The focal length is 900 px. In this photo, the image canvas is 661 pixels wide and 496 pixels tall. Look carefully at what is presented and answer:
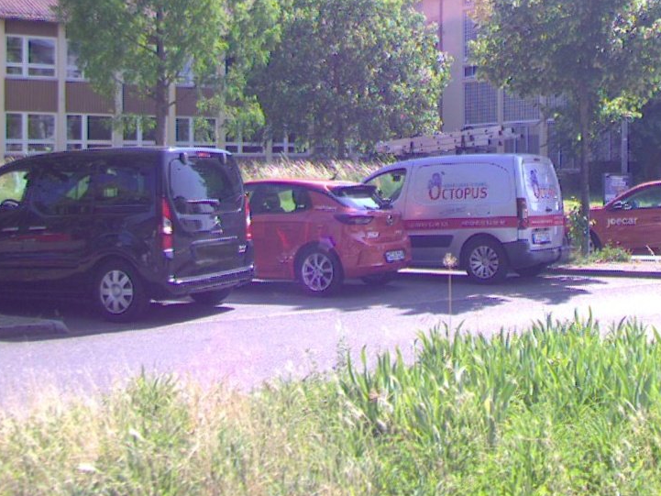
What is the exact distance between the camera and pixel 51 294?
35.9ft

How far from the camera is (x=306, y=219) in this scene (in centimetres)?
1120

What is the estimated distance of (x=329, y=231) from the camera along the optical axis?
11036 millimetres

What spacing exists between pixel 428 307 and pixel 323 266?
204 cm

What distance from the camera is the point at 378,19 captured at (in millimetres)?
36277

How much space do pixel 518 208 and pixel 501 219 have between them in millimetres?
283

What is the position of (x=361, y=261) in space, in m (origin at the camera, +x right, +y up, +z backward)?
(0.40, -0.15, -11.14)

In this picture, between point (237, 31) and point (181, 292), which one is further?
point (237, 31)

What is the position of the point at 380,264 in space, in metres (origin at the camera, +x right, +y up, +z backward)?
(0.68, -0.20, -12.33)

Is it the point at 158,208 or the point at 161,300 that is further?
the point at 161,300

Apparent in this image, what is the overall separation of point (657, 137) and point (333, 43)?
1302 centimetres

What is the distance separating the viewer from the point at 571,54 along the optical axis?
14.6m

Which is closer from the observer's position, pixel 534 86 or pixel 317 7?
pixel 534 86

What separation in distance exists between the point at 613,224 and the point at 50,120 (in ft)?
115

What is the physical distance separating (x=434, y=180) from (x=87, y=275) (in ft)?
17.2

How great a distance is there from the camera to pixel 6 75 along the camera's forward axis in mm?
43547

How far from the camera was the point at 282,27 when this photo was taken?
114 ft

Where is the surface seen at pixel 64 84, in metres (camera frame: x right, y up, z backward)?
(-13.11, 7.80, -44.88)

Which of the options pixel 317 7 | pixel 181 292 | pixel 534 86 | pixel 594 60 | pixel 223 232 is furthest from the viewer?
pixel 317 7

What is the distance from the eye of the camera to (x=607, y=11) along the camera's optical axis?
13314 mm

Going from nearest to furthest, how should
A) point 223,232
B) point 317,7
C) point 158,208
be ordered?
point 158,208 → point 223,232 → point 317,7

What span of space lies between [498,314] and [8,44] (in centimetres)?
4384

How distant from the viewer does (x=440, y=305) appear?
9.59 meters
